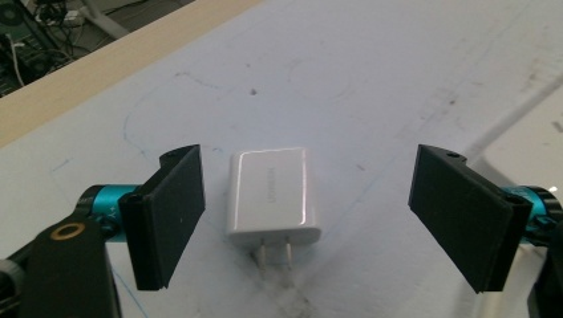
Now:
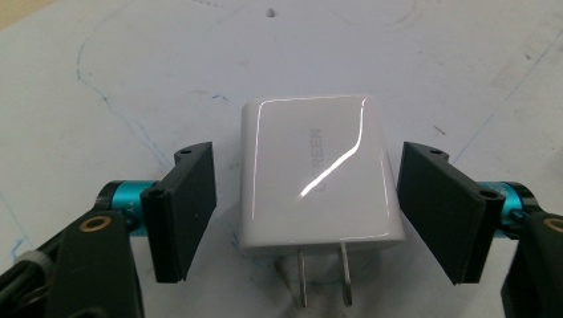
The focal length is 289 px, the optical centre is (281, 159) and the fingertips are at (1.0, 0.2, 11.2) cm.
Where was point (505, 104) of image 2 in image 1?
[404, 149]
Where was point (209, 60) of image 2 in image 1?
[210, 125]
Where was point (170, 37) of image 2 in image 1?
[185, 110]
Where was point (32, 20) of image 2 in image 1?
[94, 100]
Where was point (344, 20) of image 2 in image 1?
[302, 96]
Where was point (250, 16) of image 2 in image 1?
[239, 94]
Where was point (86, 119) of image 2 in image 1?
[130, 166]
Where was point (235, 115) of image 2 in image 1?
[226, 161]
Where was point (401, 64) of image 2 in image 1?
[338, 124]
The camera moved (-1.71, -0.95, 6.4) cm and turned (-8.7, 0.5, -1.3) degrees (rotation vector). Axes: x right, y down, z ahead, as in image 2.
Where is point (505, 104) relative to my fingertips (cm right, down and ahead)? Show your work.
In image 1: (404, 149)
Lens distortion: small
Corrected for the turn = (404, 149) rotated by (8.7, -0.5, 1.3) degrees = (404, 107)
Parallax in x = 404 - 505 = -101 px
Pixels from centre = 404 - 281 = 123 px
Depth = (focal length × move right - pixels from centre × move ahead) / parallax = (289 × (-1.71) - 123 × 6.4) / (-101) = (-494.19 - 787.2) / (-101) = -1281.39 / (-101) = 12.7 cm
Right of the camera = (x - centre x) × depth / focal length = (505 - 281) × 12.7 / 289 = 9.8 cm
Down from the camera = (y - centre y) × depth / focal length = (104 - 159) × 12.7 / 289 = -2.4 cm
Offset = (right, down, depth) - fingertips = (9.8, -2.4, 12.7) - (1.0, 0.2, 11.2) = (8.8, -2.6, 1.5) cm
Would the fingertips close on that exact spot? no
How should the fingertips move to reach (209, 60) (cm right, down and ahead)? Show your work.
In image 1: (210, 125)
Lens distortion: small
Corrected for the turn = (210, 125) rotated by (8.7, -0.5, 1.3) degrees = (206, 78)
Parallax in y = 78 - 60 = 18 px
Pixels from centre = 78 - 159 = -81 px
Depth = (focal length × move down - pixels from centre × move ahead) / parallax = (289 × (-0.95) - (-81) × 6.4) / 18 = (-274.55 - (-518.4)) / 18 = 243.85 / 18 = 13.5 cm
Right of the camera = (x - centre x) × depth / focal length = (209 - 281) × 13.5 / 289 = -3.4 cm
Down from the camera = (y - centre y) × depth / focal length = (60 - 159) × 13.5 / 289 = -4.6 cm
Offset = (right, down, depth) - fingertips = (-3.4, -4.6, 13.5) - (1.0, 0.2, 11.2) = (-4.4, -4.8, 2.3) cm
Would the fingertips close on that exact spot? no
